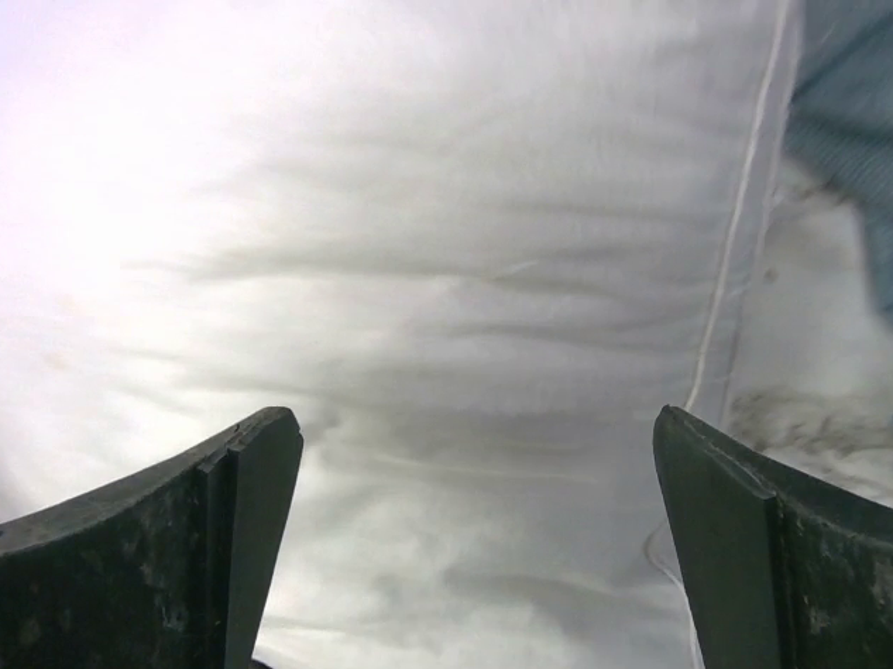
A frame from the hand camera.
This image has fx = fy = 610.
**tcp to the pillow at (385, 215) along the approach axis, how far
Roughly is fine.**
5 centimeters.

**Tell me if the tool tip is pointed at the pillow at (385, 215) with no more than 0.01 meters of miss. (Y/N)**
N

